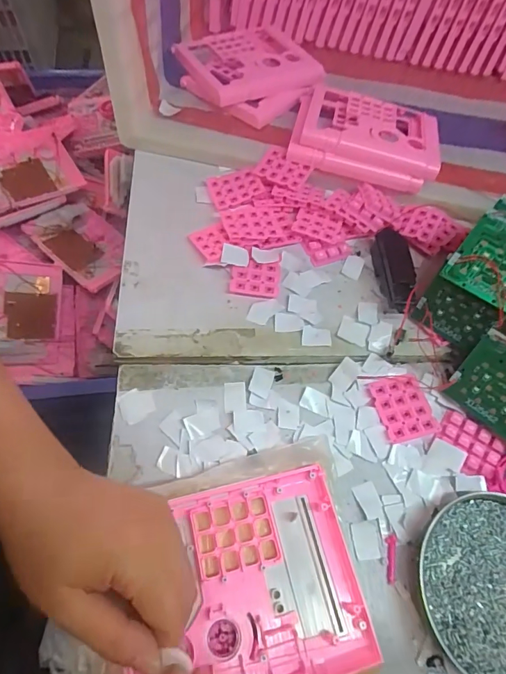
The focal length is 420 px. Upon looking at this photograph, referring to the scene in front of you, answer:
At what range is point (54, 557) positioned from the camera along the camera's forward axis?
214 mm

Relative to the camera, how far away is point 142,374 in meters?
0.399

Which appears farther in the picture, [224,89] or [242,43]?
[242,43]

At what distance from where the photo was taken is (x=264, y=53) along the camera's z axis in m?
0.563

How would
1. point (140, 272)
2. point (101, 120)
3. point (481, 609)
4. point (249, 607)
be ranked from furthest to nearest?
point (101, 120) > point (140, 272) > point (481, 609) > point (249, 607)

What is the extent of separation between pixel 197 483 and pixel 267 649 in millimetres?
117

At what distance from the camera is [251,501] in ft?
1.068

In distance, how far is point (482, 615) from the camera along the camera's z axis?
12.68 inches

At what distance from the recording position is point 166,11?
53.9 centimetres

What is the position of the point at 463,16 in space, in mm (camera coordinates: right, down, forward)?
(290, -441, 582)

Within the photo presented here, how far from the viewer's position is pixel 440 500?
365 mm

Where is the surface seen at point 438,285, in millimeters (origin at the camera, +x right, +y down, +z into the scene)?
(179, -50, 407)

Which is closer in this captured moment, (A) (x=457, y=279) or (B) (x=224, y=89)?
(A) (x=457, y=279)

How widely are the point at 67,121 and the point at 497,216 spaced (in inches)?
31.06

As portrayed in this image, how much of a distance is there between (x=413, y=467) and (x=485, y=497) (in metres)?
0.060

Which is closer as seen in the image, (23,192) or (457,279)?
(457,279)

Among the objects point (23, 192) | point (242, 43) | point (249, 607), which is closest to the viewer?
point (249, 607)

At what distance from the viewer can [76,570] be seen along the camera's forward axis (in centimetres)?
21.0

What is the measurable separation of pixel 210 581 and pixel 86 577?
11.5 centimetres

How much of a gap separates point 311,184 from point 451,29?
33.7 cm

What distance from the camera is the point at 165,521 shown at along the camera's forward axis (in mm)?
237

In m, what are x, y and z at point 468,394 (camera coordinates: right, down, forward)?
(0.200, 0.053, 0.393)

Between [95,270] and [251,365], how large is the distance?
0.440 metres
